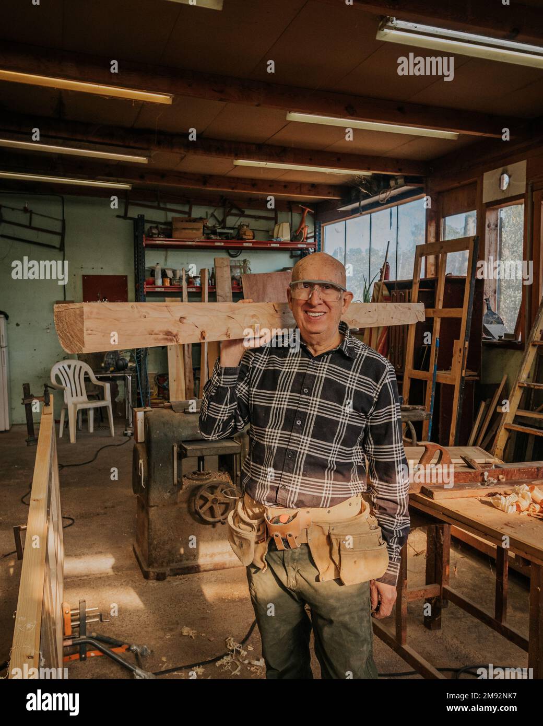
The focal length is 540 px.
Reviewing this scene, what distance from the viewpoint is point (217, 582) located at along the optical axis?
11.8 feet

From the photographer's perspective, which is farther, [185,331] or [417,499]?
[417,499]

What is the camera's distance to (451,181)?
21.3 ft

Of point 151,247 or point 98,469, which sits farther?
point 151,247

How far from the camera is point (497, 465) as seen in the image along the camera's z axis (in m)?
2.72

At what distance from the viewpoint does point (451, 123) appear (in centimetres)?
526

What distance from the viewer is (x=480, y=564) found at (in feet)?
12.7

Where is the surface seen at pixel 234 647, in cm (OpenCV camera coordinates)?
(-19, 148, 283)

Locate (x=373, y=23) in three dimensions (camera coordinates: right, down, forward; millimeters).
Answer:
(687, -2285, 3658)

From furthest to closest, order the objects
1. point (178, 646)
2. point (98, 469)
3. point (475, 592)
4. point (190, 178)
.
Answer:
point (190, 178) → point (98, 469) → point (475, 592) → point (178, 646)

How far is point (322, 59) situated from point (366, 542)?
386 cm

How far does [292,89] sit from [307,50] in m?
0.66

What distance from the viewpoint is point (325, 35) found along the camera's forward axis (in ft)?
12.7

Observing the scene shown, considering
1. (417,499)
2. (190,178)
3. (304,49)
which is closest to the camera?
(417,499)

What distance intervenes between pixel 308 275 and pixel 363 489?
0.76 metres

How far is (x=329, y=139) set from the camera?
6.24 metres

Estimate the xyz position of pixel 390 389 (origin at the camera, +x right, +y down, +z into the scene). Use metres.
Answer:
(0.41, 0.09, 1.86)

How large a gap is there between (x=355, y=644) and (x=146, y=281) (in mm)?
7260

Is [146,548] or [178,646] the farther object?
[146,548]

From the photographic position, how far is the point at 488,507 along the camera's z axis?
223cm

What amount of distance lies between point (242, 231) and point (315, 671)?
717 centimetres

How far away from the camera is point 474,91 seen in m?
4.80

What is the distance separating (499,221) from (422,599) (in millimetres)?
4342
